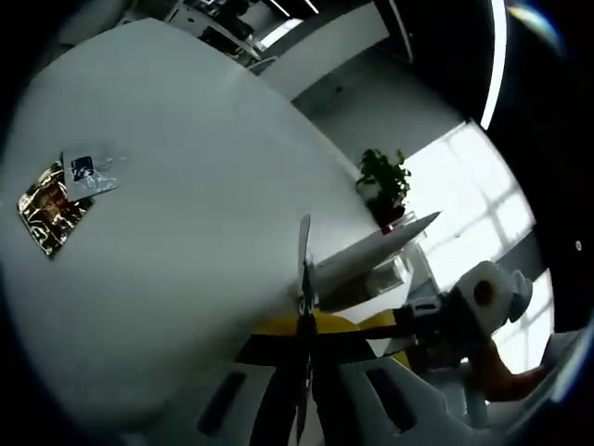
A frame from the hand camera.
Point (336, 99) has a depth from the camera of 2.78 meters.
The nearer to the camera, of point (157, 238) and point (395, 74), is point (157, 238).
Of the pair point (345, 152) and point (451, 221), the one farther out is point (345, 152).
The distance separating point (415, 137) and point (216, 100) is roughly 2.70 meters.
